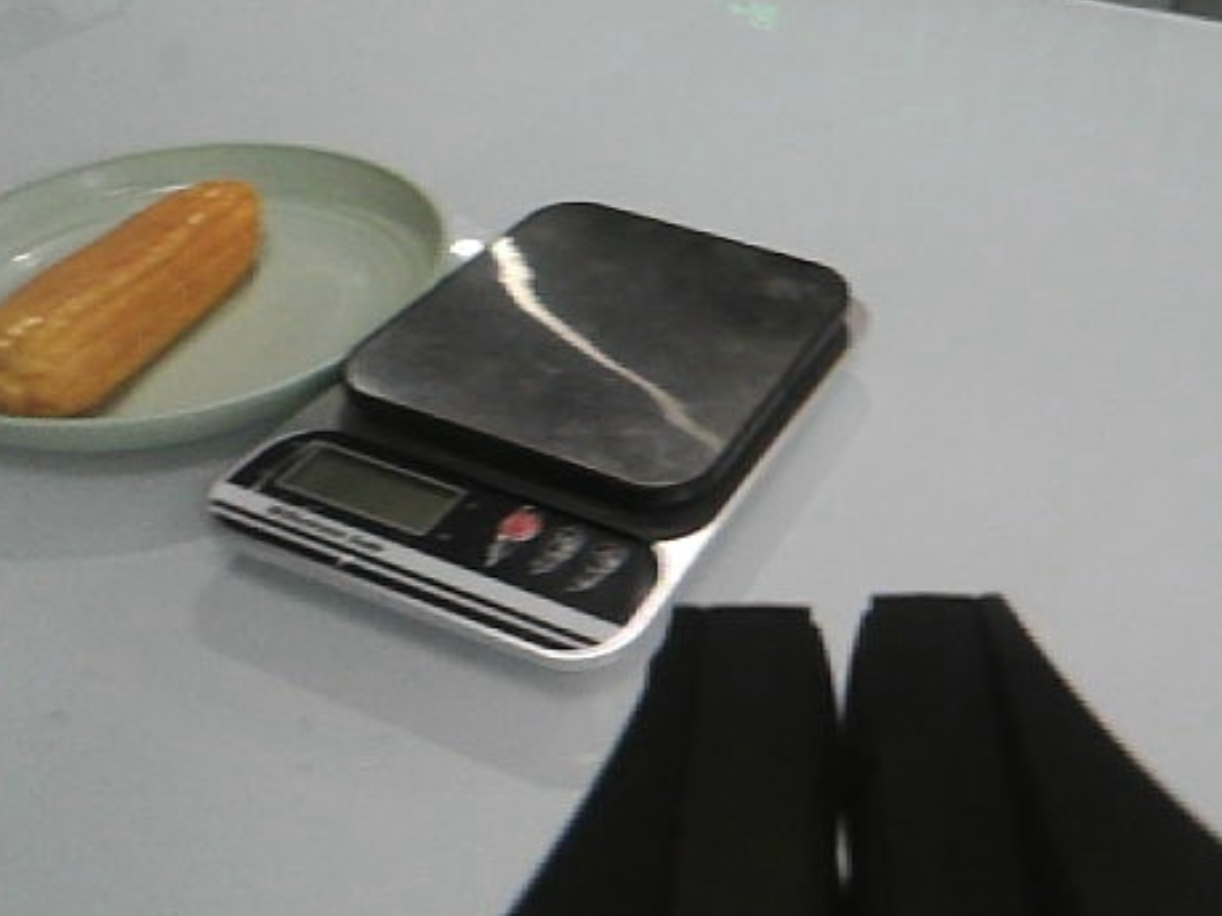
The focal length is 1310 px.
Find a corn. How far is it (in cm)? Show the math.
Pixel: (99, 318)
Opposite edges: (86, 246), (159, 355)
Size in pixels = sqrt((159 - 86)**2 + (355 - 246)**2) = 131 px
Real size ~ 4.4 cm
Depth = focal length * real size / size in pixels = 1310 * 4.4 / 131 = 44.0 cm
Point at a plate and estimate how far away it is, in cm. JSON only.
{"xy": [352, 240], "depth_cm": 55.1}
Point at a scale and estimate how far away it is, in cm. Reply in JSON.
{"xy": [525, 459], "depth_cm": 40.4}
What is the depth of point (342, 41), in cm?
75.3
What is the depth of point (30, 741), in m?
0.353
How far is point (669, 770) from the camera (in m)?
0.087
